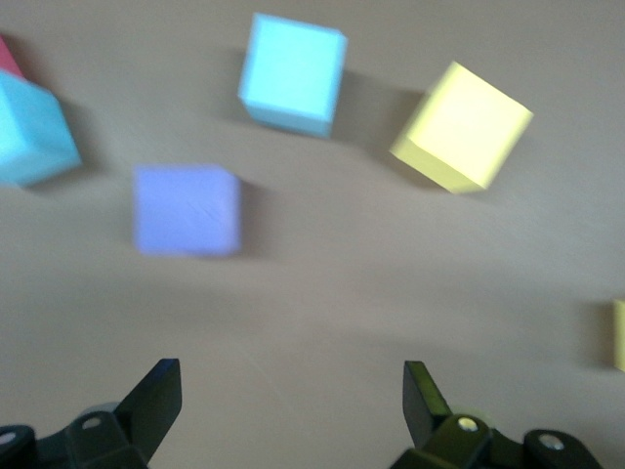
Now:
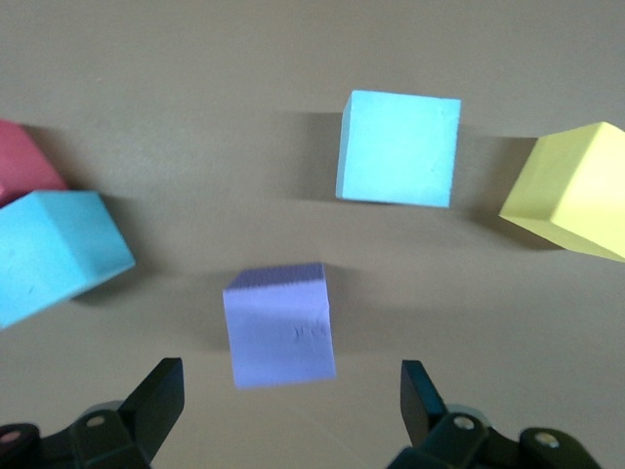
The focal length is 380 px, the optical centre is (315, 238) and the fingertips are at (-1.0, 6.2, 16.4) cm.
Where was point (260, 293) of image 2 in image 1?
[169, 176]
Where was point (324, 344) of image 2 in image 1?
[218, 224]
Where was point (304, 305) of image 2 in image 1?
[204, 190]
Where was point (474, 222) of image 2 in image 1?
[373, 159]
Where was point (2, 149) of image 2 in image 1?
out of view
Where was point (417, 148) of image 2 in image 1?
[307, 69]
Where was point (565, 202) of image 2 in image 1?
[424, 125]
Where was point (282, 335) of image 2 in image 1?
[183, 213]
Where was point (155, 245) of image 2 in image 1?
[100, 148]
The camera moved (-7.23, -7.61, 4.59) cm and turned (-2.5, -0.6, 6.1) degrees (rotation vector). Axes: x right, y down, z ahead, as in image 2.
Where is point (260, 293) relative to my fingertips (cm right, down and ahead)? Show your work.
In image 1: (169, 176)
Lens distortion: small
With the camera's turn undone = (169, 176) rotated by (2.5, 0.6, -6.1) degrees = (166, 175)
Disparity in y = 175 − 293 = -118 px
Pixels from centre = 175 − 238 = -63 px
Depth = (focal length × move down − pixels from centre × move ahead) ÷ disparity = (380 × (-7.61) − (-63) × 4.59) ÷ (-118) = (-2891.8 − (-289.17)) ÷ (-118) = -2602.63 ÷ (-118) = 22.1 cm
Right of the camera = (x − centre x) × depth ÷ focal length = (260 − 315) × 22.1 ÷ 380 = -3.2 cm
Down from the camera = (y − centre y) × depth ÷ focal length = (293 − 238) × 22.1 ÷ 380 = 3.2 cm
Offset = (right, down, depth) − fingertips = (-3.2, 3.2, 22.1) − (-1.0, 6.2, 16.4) = (-2.2, -3.0, 5.7) cm
Between the fingers? no
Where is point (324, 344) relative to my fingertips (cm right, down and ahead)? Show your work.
In image 1: (218, 224)
Lens distortion: small
With the camera's turn undone = (218, 224) rotated by (2.5, 0.6, -6.1) degrees = (220, 218)
Disparity in y = 218 − 344 = -126 px
Pixels from centre = 218 − 238 = -20 px
Depth = (focal length × move down − pixels from centre × move ahead) ÷ disparity = (380 × (-7.61) − (-20) × 4.59) ÷ (-126) = (-2891.8 − (-91.8)) ÷ (-126) = -2800 ÷ (-126) = 22.2 cm
Right of the camera = (x − centre x) × depth ÷ focal length = (324 − 315) × 22.2 ÷ 380 = 0.5 cm
Down from the camera = (y − centre y) × depth ÷ focal length = (344 − 238) × 22.2 ÷ 380 = 6.2 cm
Offset = (right, down, depth) − fingertips = (0.5, 6.2, 22.2) − (-1.0, 6.2, 16.4) = (1.5, 0.0, 5.8) cm
Between the fingers? no
